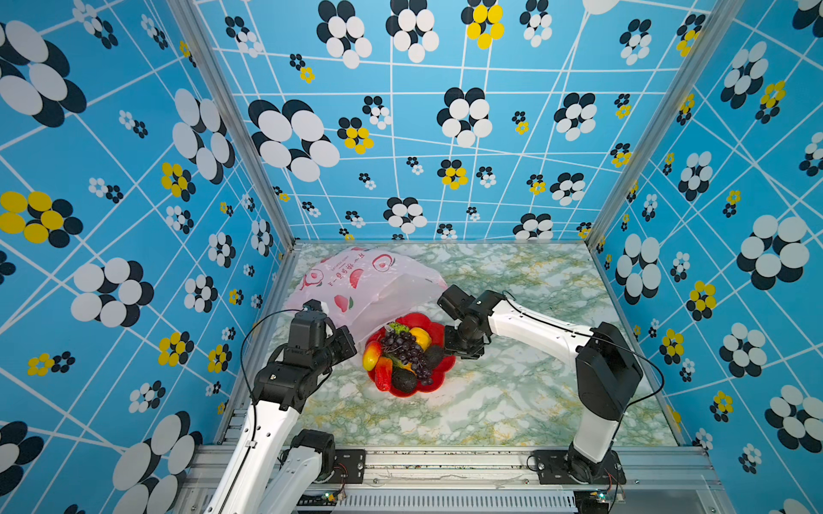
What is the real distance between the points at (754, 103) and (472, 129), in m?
0.616
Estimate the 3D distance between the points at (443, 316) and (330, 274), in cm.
37.6
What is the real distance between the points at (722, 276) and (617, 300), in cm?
38.9
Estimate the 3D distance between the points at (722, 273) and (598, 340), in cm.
47.0
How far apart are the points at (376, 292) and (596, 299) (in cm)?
73.8
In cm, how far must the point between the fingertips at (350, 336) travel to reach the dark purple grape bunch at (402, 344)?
15.1
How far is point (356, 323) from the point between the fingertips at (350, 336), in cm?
10.6
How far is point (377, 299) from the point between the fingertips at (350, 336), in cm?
15.6
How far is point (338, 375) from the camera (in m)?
0.902
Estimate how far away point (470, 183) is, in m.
1.086
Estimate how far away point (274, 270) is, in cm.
118.4
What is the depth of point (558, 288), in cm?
109.1
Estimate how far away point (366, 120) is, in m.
0.913
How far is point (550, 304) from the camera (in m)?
1.051
